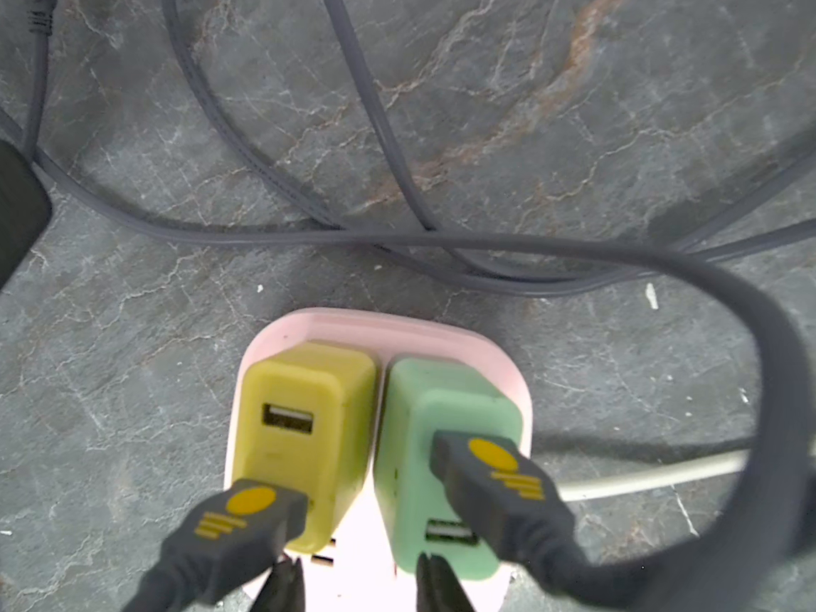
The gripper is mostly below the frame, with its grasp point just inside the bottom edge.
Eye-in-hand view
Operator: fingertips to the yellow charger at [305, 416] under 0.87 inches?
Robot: No.
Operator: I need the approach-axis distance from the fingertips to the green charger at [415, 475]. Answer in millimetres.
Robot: About 17 millimetres.
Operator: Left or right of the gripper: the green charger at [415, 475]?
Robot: Right.
